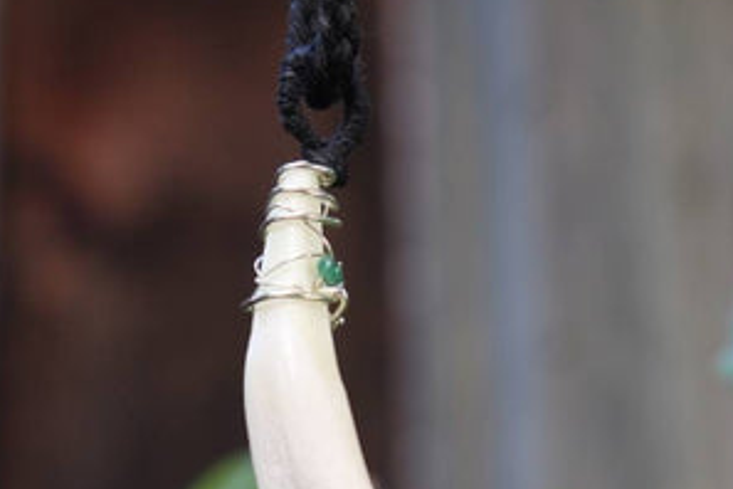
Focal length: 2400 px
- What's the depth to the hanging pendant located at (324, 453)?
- 0.187 metres or so.
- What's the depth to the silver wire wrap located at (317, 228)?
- 0.195 metres or so.
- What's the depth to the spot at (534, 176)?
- 0.388 metres or so.
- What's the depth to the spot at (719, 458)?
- 0.386 metres or so.
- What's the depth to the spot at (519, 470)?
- 0.381 metres or so.
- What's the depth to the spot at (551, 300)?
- 0.383 metres or so.
